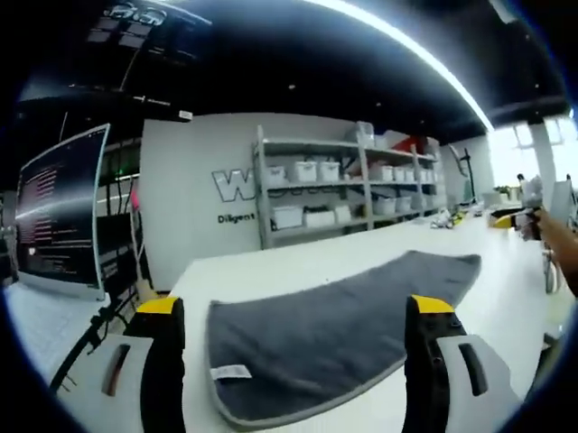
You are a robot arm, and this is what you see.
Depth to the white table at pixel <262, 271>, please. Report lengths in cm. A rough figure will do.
70 cm

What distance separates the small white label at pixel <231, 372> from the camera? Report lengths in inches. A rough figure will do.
8 in

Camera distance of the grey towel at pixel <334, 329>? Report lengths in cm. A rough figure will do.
30 cm

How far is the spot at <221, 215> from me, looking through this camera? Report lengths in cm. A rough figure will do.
253 cm

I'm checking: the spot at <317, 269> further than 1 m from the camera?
no

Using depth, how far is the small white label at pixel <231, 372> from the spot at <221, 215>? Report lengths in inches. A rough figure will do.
99 in

